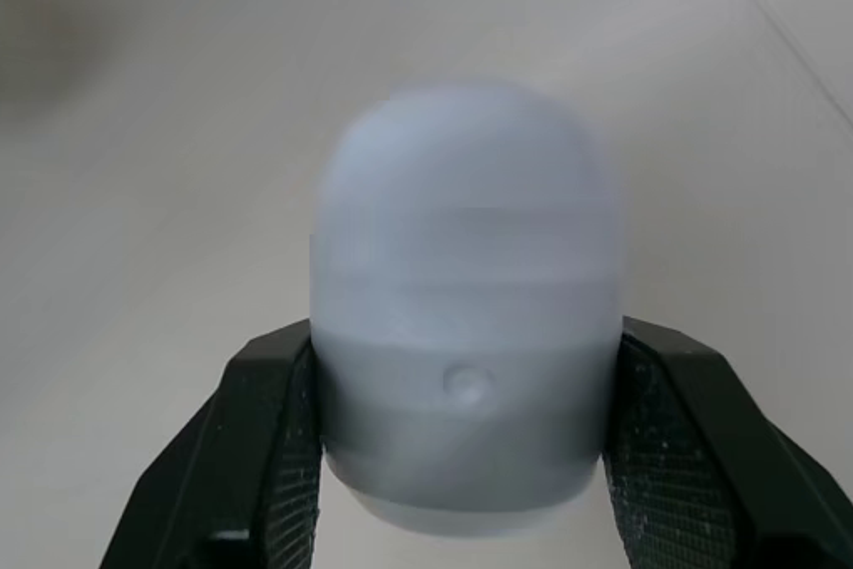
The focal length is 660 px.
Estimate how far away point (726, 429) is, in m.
0.064
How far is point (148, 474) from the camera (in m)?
0.064
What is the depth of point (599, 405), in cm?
8.1
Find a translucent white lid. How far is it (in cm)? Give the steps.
Position in the image: (464, 305)
Edges: (466, 84), (466, 514)
Apparent size = 514 - 84 = 430 px
Physical size: about 5.3 cm
Distance from the camera = focal length * physical size / apparent size = 660 * 5.3 / 430 = 8.1 cm
